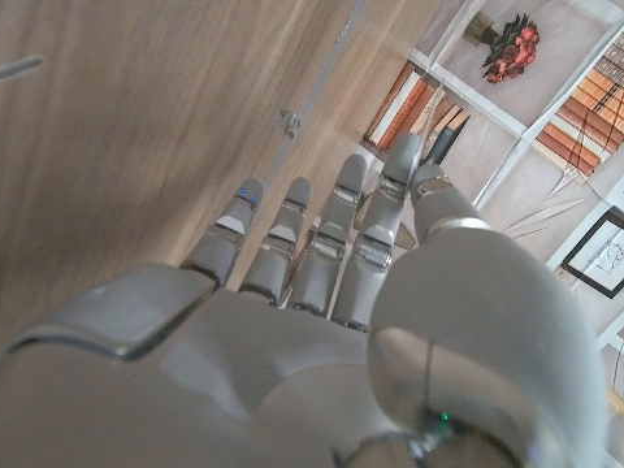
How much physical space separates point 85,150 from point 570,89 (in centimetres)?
60.5

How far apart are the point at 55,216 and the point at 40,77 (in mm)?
53

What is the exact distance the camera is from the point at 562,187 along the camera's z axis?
438 millimetres

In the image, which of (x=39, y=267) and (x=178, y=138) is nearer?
(x=39, y=267)

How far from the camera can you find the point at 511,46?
1.454 feet

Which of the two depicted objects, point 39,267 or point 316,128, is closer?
point 39,267

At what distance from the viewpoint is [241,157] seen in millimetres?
225

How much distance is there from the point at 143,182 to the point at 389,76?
15.87 inches

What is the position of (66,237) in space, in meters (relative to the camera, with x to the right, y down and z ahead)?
(-0.109, 0.002, 0.142)

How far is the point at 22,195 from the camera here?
0.118 metres

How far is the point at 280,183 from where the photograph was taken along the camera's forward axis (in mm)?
315

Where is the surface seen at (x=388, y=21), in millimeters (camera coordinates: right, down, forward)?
(86, -217, 320)

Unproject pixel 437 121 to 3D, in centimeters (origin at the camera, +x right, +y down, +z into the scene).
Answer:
(21.9, -18.0, 48.8)

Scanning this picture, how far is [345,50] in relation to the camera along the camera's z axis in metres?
0.272

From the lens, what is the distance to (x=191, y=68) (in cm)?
14.7

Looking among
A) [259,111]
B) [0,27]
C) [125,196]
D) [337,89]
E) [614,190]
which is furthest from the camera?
[614,190]

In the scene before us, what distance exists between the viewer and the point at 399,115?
1.663 feet

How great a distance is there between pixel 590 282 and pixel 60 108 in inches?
25.75

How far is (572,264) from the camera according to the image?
0.444 meters

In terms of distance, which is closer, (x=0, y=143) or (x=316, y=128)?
(x=0, y=143)

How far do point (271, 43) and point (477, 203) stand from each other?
435 mm

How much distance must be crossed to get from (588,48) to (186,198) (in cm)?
59.8

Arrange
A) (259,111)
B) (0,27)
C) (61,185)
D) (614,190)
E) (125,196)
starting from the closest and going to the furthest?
(0,27) < (61,185) < (125,196) < (259,111) < (614,190)
